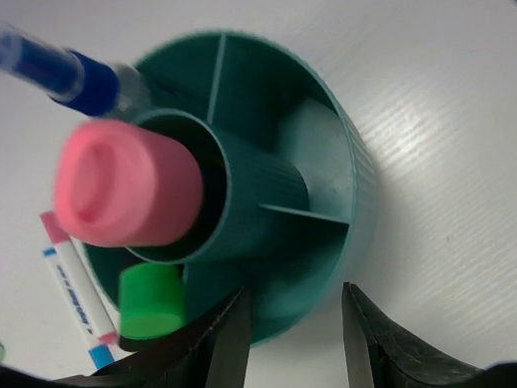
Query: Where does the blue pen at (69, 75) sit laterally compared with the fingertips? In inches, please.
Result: 3.4 inches left
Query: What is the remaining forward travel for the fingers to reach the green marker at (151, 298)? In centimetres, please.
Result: 1.0 centimetres
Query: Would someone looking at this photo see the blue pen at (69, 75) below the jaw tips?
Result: no
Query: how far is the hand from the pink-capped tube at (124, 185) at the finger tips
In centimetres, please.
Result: 7.0 centimetres
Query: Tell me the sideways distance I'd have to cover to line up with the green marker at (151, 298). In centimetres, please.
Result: 6.4 centimetres left
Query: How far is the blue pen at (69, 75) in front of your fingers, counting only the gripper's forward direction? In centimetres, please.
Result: 6.2 centimetres
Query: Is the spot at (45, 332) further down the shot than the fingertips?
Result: yes
